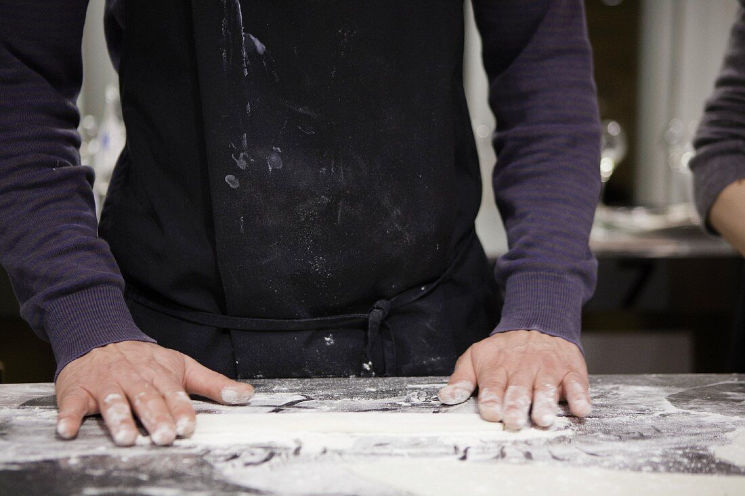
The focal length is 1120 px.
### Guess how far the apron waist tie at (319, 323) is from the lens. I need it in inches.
Around 42.7 inches.

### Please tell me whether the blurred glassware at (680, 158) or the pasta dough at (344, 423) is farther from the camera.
The blurred glassware.

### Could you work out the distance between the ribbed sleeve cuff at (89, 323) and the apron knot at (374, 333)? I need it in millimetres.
Around 273 millimetres.

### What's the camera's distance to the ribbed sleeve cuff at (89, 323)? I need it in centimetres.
Around 100.0 centimetres.

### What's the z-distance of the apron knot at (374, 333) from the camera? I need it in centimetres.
Around 109.2 centimetres.

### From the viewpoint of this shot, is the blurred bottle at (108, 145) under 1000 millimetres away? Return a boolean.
False

